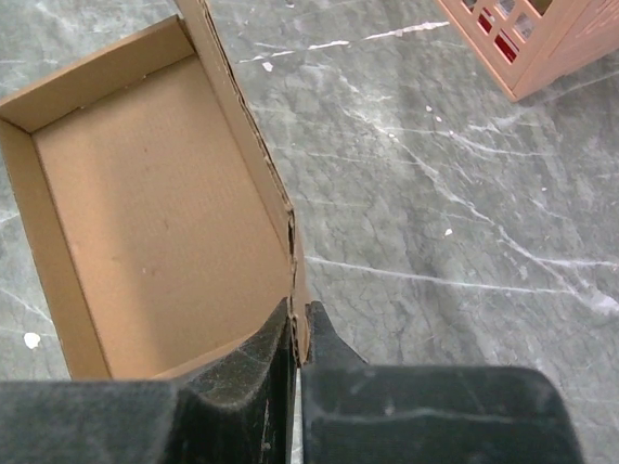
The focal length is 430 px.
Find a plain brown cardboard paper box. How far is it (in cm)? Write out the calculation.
Position in the image: (157, 214)
Endpoints: (104, 50), (204, 362)
Span in the image = √((204 - 104)² + (362 - 50)²) = 328 px
True span ≈ 20.2 cm
Distance = focal length · true span / span in the image = 430 · 20.2 / 328 = 26.5 cm
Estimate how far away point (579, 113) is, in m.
0.306
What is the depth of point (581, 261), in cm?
27.8
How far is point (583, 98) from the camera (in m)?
0.309
